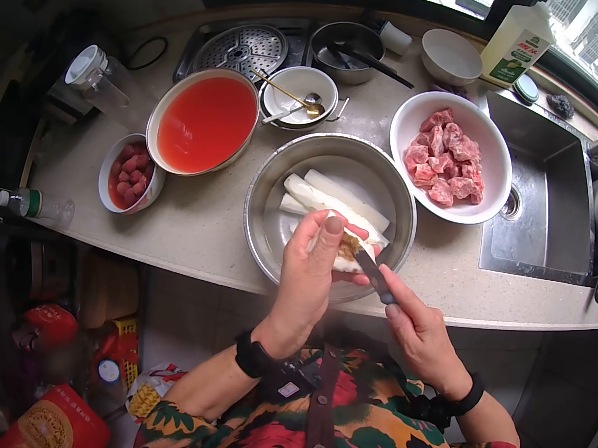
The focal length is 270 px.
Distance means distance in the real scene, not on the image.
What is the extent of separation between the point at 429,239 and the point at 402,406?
26.2cm

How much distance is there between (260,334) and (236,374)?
2.11 inches

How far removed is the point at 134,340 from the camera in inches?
45.17

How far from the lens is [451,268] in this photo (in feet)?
1.293

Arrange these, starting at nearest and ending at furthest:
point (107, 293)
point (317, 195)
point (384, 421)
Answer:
point (384, 421)
point (317, 195)
point (107, 293)

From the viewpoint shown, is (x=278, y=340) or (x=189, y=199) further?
(x=189, y=199)

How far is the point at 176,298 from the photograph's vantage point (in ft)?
3.978

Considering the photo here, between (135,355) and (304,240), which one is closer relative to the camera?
(304,240)

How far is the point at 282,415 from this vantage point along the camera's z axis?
211mm

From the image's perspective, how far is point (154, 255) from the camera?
449mm

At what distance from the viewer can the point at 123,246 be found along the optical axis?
0.460 meters

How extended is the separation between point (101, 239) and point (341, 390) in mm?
547

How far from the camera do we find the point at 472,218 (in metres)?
0.347

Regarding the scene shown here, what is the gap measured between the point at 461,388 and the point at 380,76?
1.728 ft

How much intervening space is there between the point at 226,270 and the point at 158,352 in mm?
1197

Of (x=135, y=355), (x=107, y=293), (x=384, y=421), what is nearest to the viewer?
(x=384, y=421)

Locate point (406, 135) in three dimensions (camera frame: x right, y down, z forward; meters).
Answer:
(0.178, -0.147, 0.403)

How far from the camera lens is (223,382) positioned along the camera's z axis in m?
0.239

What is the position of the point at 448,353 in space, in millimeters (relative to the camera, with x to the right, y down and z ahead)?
(158, 134, 225)

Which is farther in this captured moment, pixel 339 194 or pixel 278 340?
pixel 339 194

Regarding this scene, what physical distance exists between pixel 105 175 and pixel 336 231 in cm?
45.5

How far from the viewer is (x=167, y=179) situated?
459 millimetres

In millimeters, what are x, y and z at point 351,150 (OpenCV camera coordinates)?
(77, -106, 375)
